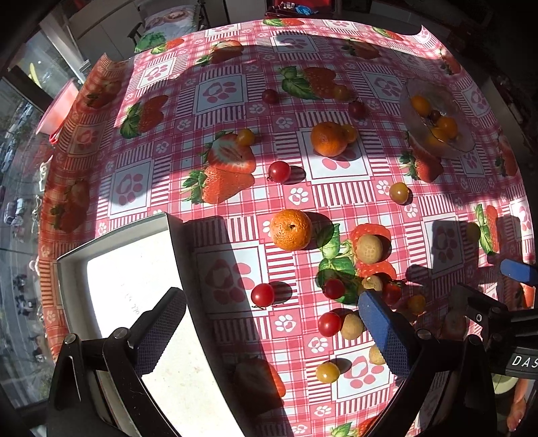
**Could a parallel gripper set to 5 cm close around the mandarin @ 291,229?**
yes

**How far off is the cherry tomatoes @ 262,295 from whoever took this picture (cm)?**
The cherry tomatoes @ 262,295 sits about 17.3 cm away.

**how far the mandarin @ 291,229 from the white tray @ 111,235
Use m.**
Just about 0.186 m.

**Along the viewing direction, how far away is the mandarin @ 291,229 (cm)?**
16.8 cm, roughly.

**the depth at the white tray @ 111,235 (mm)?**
Depth: 173 mm.

